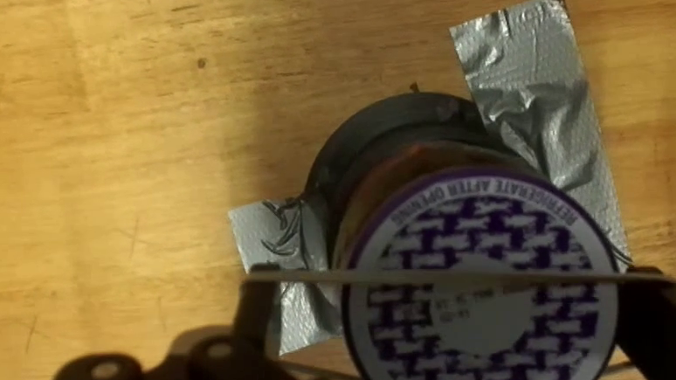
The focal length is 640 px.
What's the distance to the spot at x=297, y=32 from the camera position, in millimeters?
Roughly 275 mm.
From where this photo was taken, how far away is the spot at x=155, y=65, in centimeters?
The depth is 27.9 cm.
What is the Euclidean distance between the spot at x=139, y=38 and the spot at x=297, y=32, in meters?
Roughly 0.069 m in a straight line.
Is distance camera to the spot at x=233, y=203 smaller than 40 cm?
Yes
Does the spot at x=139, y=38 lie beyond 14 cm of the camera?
Yes
